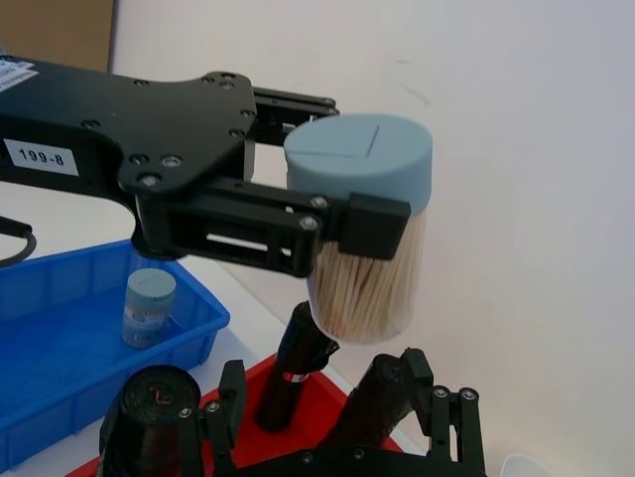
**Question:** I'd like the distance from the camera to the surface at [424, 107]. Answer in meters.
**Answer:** It's about 0.389 m away.

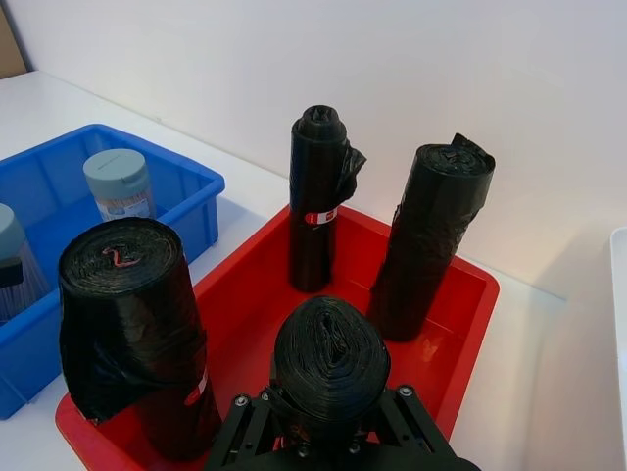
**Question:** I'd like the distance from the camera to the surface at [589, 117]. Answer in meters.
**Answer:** It's about 0.281 m away.

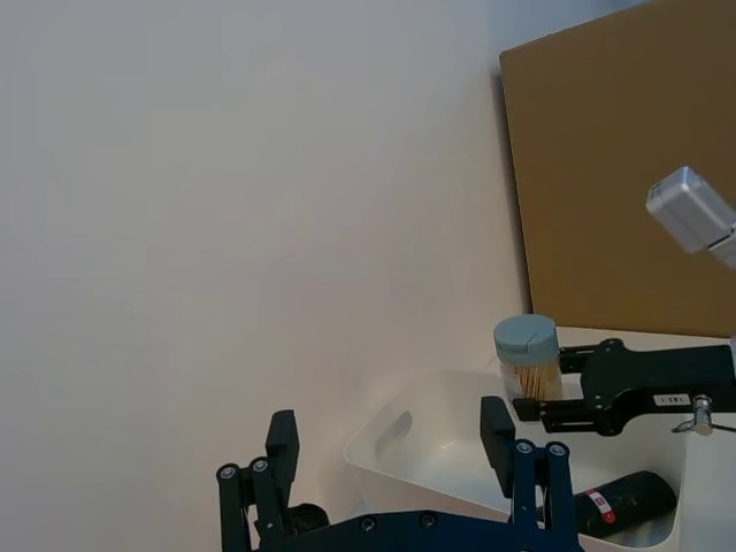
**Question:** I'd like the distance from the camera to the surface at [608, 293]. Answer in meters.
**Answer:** It's about 0.833 m away.

